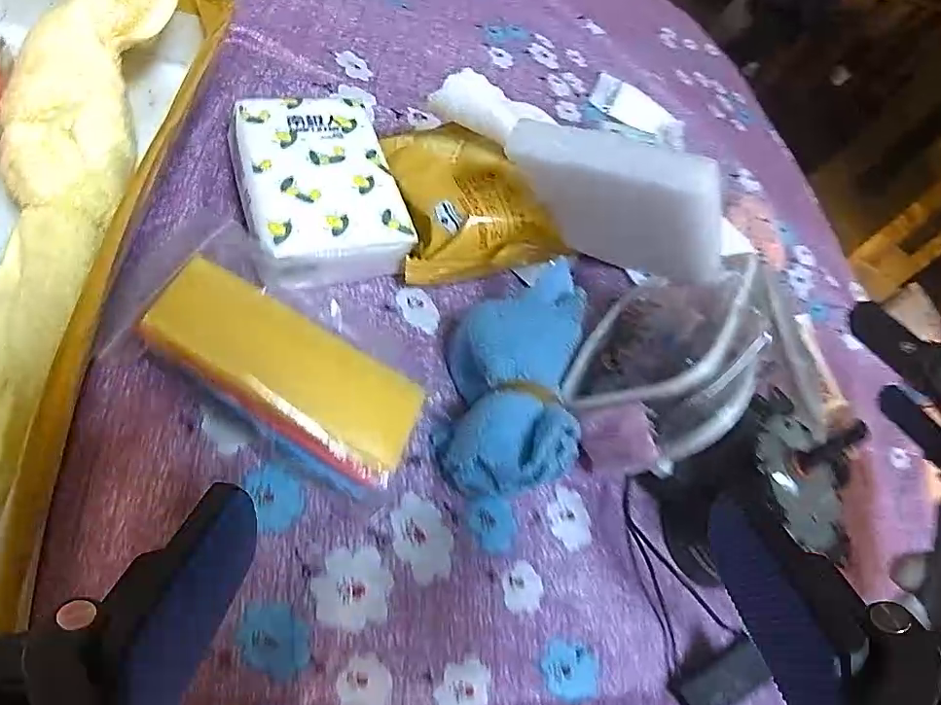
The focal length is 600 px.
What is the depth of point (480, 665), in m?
0.155
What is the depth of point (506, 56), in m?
0.356
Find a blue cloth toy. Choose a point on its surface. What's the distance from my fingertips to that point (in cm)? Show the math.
Where the fingertips would meet: pixel (480, 477), depth: about 13.1 cm
Blue cloth toy: pixel (510, 349), depth: about 19.3 cm
Forward = object depth - fingertip depth = 19.3 - 13.1 = 6.2 cm
Right of the fingertips: about 0.9 cm
Down from the fingertips: about -2.6 cm
Straight-line distance = sqrt(forward^2 + right^2 + down^2) = sqrt(6.2^2 + 0.9^2 + (-2.6)^2) = 6.8 cm
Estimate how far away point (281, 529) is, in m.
0.151
